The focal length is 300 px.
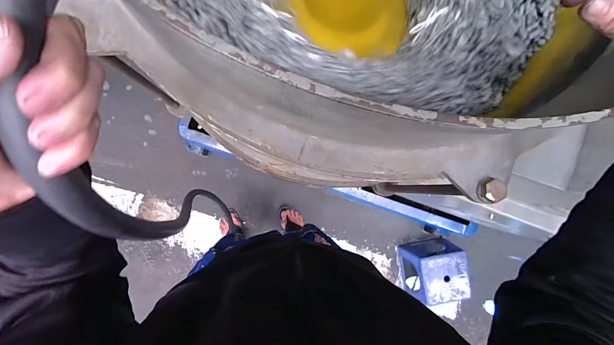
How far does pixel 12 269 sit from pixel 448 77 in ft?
1.844

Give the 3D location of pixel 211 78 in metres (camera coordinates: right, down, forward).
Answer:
(-0.097, -0.096, 0.301)

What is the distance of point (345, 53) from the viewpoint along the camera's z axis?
502 millimetres

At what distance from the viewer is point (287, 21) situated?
19.67 inches

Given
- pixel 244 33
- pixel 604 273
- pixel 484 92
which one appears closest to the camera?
pixel 604 273

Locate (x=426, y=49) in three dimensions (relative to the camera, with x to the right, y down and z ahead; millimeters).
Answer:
(210, -216, 519)

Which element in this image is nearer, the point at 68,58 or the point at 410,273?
the point at 68,58

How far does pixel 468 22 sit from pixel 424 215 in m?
0.826

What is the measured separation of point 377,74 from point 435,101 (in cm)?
10.1

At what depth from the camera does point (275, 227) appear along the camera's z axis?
144.1 cm

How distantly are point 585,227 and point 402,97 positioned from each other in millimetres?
270

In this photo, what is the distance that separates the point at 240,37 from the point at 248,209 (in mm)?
1093

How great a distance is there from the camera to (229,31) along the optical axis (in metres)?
0.402

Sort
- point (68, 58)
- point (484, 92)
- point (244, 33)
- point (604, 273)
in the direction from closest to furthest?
1. point (68, 58)
2. point (604, 273)
3. point (244, 33)
4. point (484, 92)

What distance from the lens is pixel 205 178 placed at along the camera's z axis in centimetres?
139.0

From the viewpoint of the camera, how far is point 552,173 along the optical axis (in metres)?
0.504

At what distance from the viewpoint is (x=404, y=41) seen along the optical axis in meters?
0.598

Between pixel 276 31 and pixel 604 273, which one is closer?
pixel 604 273

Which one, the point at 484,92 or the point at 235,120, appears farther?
the point at 484,92

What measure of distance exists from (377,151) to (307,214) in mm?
1199

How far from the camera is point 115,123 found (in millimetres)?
1356

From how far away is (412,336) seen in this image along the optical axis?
0.276 meters

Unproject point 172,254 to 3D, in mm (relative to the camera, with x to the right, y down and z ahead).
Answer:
(-619, 379, 1359)
